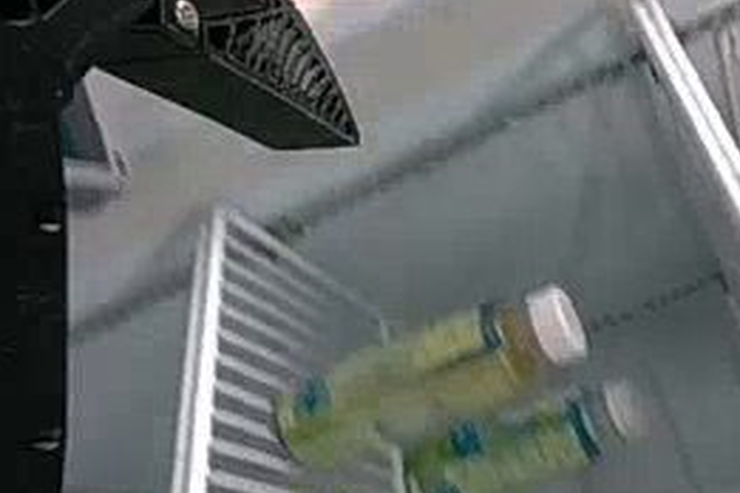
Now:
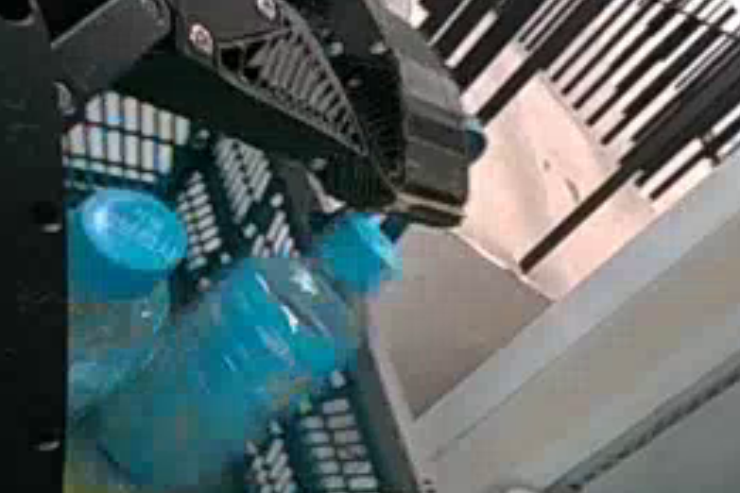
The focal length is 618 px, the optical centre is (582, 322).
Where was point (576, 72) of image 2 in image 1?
out of view
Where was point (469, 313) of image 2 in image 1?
hidden
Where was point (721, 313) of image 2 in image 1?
[451, 73]
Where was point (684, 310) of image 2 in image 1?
[416, 58]
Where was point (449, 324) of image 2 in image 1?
hidden
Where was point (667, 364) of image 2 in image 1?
[396, 113]
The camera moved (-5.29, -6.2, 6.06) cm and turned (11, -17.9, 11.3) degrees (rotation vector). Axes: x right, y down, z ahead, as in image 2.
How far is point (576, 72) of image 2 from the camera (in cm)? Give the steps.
Same point in image 1: out of view, so can't triangulate
Depth ≈ 309.8 cm
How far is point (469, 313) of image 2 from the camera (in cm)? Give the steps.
Same point in image 1: hidden, so can't triangulate
Depth ≈ 115.3 cm
